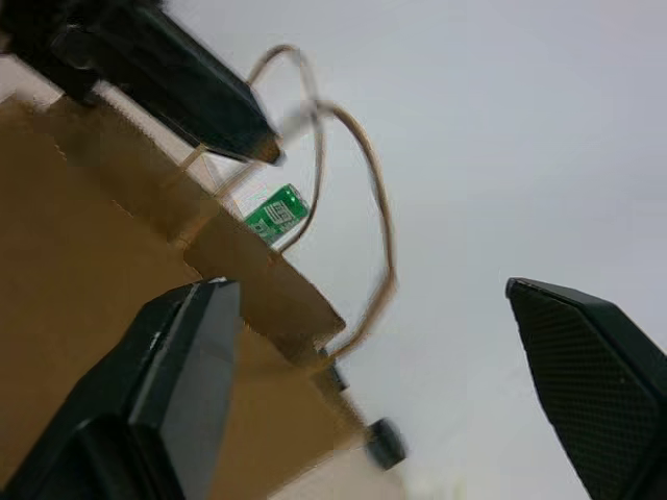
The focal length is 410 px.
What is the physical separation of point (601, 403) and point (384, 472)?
0.581 m

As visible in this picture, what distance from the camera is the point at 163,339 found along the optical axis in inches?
2.61

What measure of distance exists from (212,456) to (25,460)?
0.029 meters

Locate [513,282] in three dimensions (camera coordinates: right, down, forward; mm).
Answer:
(47, 8, 102)

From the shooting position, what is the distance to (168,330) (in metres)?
0.068

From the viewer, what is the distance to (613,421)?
67mm

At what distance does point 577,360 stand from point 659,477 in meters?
0.020

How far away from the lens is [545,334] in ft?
0.285

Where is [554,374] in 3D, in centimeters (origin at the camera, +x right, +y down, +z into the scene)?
(4.7, 2.6, 8.3)

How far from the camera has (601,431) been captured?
70 millimetres

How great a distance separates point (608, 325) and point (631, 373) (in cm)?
1.0

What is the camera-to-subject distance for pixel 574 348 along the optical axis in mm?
76

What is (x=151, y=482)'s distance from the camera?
0.060 m

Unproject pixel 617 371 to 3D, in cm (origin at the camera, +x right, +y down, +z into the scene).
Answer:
(4.7, 2.0, 6.6)

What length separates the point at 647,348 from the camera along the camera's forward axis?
0.067m

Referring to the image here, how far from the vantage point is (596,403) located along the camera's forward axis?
0.231 ft
